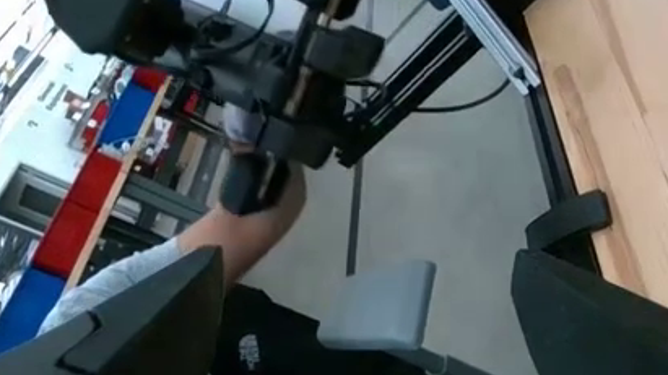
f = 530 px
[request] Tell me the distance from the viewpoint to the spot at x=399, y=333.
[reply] Close to 22 in.
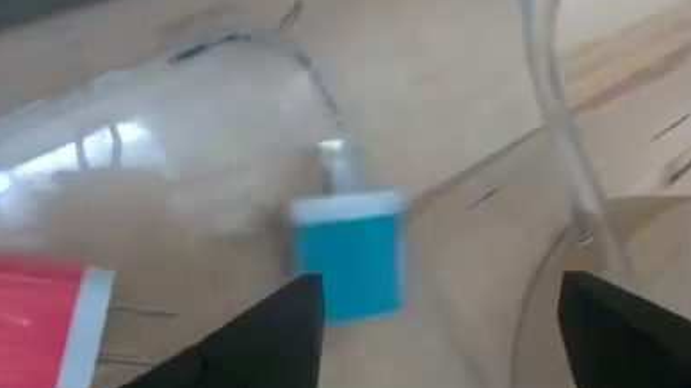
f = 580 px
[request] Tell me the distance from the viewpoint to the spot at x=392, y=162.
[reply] Close to 8 in.
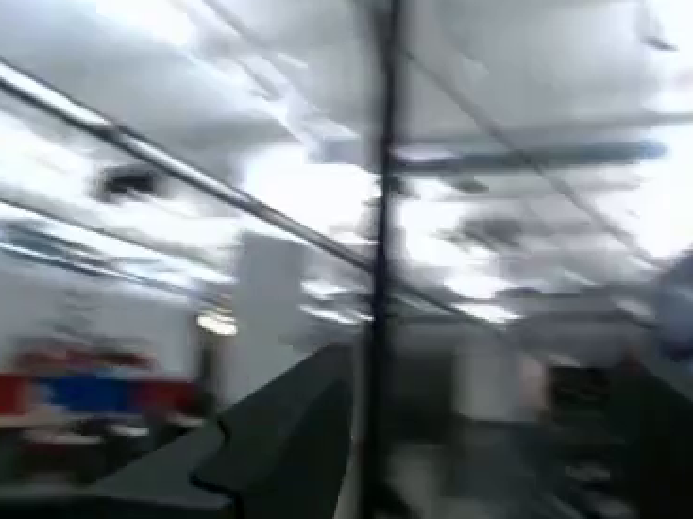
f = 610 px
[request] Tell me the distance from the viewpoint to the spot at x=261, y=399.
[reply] Close to 3 in.
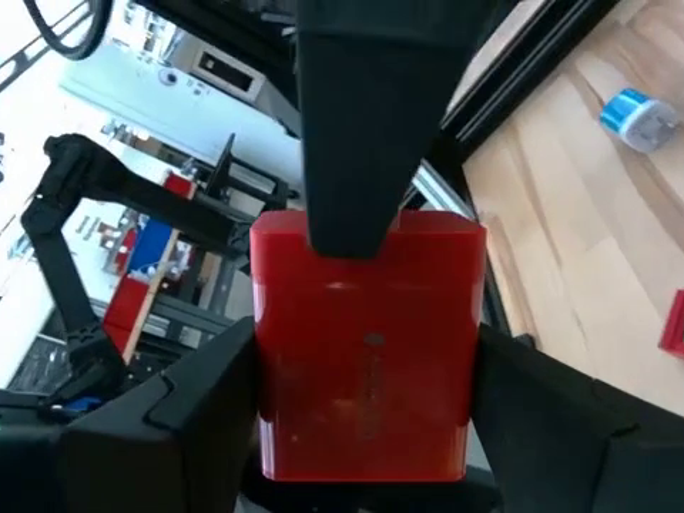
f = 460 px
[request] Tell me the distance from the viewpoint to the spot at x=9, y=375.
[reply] Close to 154 in.
